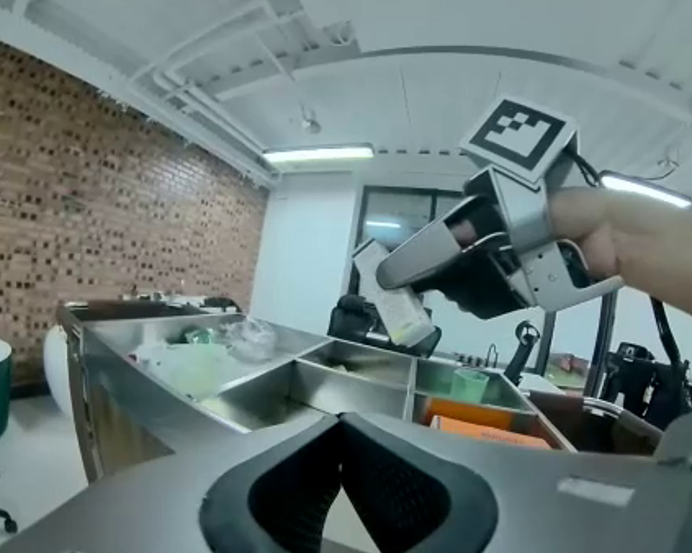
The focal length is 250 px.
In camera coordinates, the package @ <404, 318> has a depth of 201 mm.
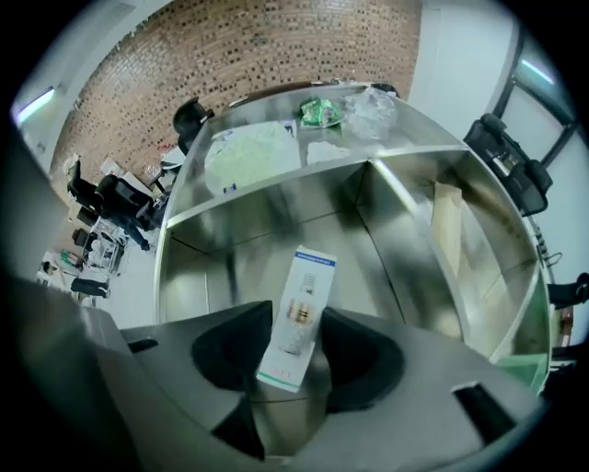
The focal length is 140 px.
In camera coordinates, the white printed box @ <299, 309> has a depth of 98 mm.
